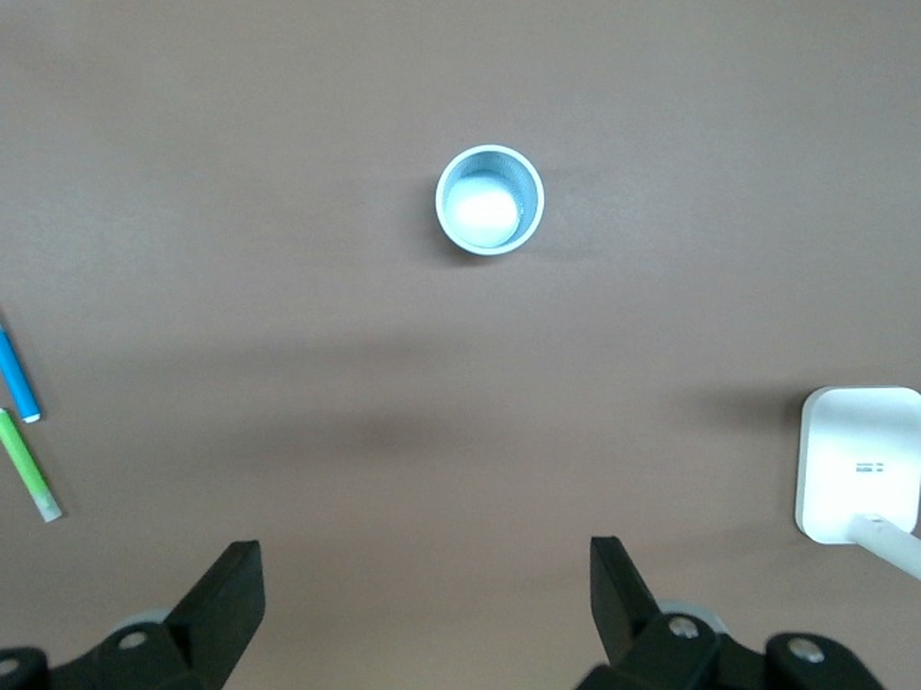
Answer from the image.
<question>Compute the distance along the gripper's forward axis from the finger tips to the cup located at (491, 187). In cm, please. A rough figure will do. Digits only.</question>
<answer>40</answer>
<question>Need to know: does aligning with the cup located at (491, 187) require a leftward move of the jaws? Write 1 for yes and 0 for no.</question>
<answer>0</answer>
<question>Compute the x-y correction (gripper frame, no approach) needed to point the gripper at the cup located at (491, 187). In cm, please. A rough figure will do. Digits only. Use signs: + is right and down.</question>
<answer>4, -17</answer>
